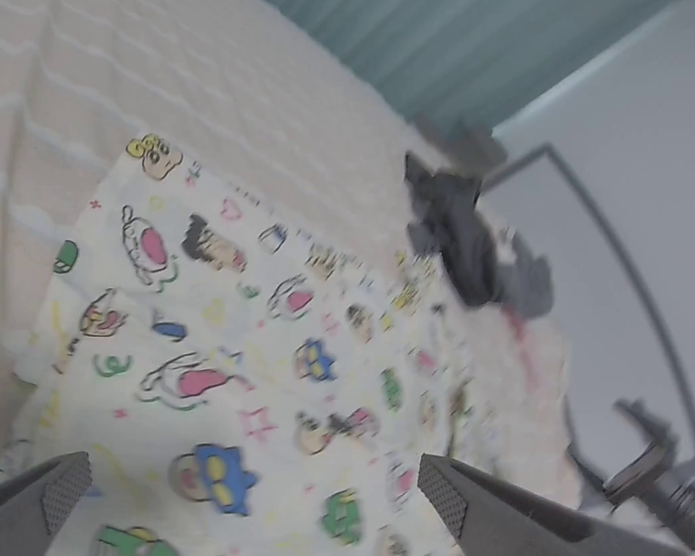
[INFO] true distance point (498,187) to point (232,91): 1611 millimetres
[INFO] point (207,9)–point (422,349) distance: 722 millimetres
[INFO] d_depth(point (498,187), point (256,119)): 1301 millimetres
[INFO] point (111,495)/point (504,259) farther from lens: point (504,259)
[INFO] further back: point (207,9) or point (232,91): point (207,9)
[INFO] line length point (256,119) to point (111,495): 459 millimetres
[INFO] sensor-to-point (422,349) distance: 456 millimetres
